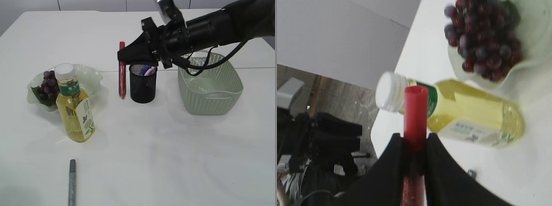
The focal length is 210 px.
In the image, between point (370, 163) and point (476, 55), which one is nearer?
point (476, 55)

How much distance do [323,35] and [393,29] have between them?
1.203 feet

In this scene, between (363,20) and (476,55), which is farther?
(363,20)

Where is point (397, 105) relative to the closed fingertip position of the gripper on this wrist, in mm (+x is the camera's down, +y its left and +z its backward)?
(-14, 17, -97)

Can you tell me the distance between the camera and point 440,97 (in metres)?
0.237

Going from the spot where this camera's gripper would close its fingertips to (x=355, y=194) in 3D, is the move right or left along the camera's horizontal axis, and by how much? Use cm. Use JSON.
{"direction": "left", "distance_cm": 1.7}

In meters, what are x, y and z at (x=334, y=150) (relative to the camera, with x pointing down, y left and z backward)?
(0.085, 0.125, -0.327)

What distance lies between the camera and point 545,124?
0.273 meters

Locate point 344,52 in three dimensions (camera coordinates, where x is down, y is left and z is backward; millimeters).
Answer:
(-233, 393, -1176)

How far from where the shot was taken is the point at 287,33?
1.037m

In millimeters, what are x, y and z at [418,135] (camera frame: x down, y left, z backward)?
(20, -2, -102)

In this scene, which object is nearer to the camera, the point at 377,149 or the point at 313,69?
the point at 377,149

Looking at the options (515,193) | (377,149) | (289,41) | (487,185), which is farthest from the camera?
(289,41)

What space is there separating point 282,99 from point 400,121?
0.369m

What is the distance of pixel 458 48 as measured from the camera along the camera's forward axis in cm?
31.9

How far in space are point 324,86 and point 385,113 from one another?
4.536 m

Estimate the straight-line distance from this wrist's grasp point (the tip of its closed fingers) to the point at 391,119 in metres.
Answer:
0.560

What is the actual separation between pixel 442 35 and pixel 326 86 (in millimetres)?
4793

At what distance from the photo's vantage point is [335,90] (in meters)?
5.047

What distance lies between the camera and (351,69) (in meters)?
1.241

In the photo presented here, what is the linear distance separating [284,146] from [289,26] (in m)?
0.940

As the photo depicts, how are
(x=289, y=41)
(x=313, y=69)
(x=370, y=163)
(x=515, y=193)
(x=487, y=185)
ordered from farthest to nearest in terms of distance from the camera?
1. (x=370, y=163)
2. (x=313, y=69)
3. (x=289, y=41)
4. (x=487, y=185)
5. (x=515, y=193)

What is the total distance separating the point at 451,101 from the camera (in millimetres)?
239

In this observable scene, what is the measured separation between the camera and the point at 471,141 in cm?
28.2

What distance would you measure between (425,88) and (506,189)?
0.268 m

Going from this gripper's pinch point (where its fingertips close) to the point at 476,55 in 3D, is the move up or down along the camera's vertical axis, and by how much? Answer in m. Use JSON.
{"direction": "up", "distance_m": 0.079}

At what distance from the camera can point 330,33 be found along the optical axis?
1.097 metres
